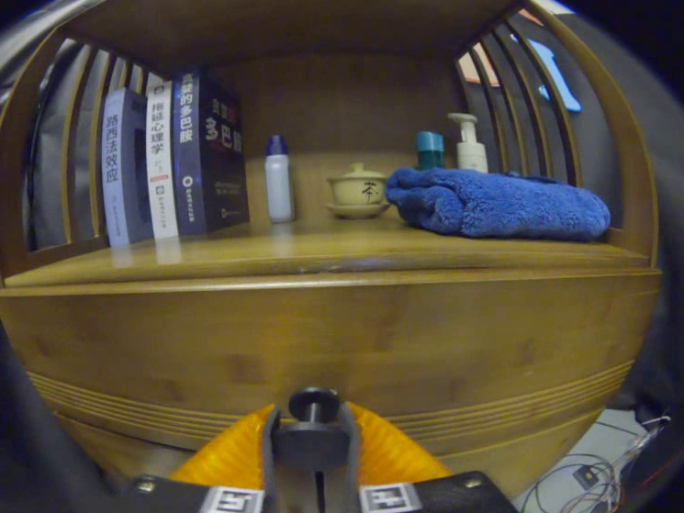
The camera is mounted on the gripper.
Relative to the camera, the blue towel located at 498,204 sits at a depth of 0.174 m.
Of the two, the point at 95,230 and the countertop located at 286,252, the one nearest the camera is the countertop located at 286,252.
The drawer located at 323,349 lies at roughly 0.126 m from the camera.
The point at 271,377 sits 0.126 m from the camera.
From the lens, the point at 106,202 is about 0.279 m away.
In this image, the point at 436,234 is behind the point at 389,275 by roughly 0.076 m.
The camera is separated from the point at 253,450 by 0.083 m.
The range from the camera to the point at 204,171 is 0.312 m.
